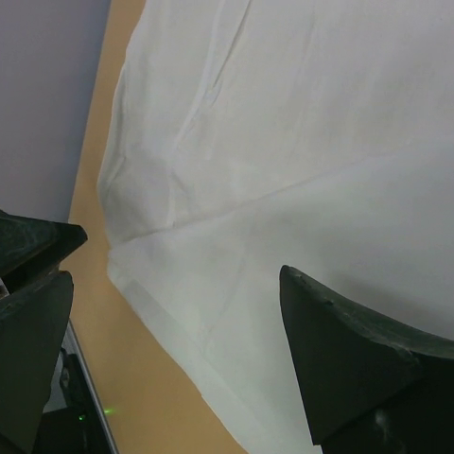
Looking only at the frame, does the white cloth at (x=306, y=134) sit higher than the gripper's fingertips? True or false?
true
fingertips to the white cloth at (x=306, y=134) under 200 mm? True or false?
true
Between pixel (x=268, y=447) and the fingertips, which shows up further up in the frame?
the fingertips
